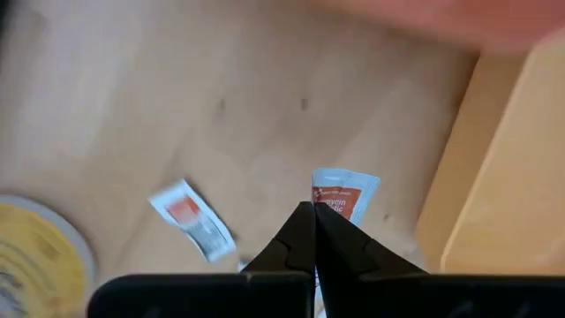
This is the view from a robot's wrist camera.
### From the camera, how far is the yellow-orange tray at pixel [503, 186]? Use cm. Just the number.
19.9

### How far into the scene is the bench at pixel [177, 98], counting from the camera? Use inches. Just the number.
6.8

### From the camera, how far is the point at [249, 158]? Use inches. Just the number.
7.4

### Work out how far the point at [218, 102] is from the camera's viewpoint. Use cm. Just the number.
17.4

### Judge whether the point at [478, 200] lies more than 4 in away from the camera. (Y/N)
Y

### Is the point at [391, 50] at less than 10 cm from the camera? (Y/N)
N

